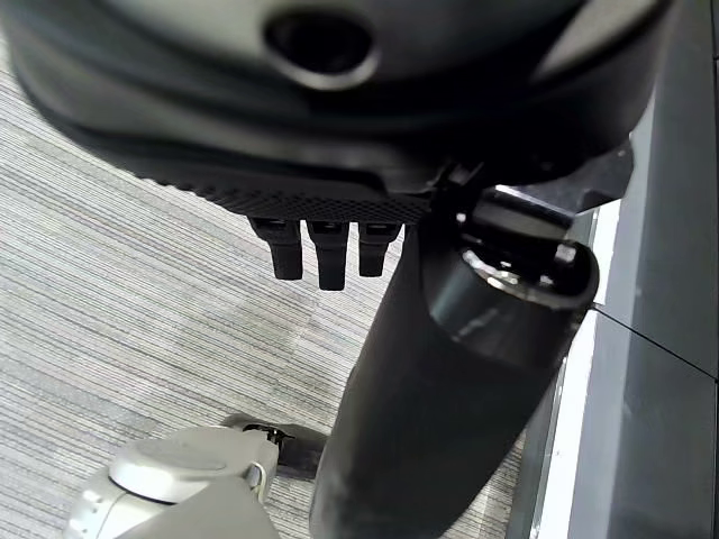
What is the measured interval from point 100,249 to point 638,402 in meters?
0.890

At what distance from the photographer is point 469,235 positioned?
79 mm

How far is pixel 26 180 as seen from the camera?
0.515 m

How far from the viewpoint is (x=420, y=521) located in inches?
4.13

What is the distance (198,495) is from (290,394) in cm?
34.1

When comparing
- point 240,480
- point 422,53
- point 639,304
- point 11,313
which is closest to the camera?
point 422,53

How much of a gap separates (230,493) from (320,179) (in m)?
0.256

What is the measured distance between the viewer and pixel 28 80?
5.1 centimetres

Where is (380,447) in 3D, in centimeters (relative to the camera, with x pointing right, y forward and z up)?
(0.1, 10.2, -5.0)

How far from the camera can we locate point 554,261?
0.255 ft

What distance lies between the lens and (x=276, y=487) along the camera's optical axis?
53.7cm

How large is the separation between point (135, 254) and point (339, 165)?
604mm

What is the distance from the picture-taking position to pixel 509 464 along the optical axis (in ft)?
2.119

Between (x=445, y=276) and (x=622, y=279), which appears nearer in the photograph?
(x=445, y=276)

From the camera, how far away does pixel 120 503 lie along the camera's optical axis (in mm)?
212

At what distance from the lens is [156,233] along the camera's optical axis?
55.4cm

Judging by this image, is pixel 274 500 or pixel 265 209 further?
pixel 274 500

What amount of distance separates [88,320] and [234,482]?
41.6 centimetres

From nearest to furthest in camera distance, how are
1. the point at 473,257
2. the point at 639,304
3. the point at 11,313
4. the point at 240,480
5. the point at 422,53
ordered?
the point at 422,53 → the point at 473,257 → the point at 240,480 → the point at 11,313 → the point at 639,304

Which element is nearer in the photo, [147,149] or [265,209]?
[147,149]

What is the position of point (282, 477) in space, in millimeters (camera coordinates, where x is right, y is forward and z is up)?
(-148, 542, -311)

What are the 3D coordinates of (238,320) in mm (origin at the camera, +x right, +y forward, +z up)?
(-227, 564, -64)

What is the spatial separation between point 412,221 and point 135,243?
59.8cm
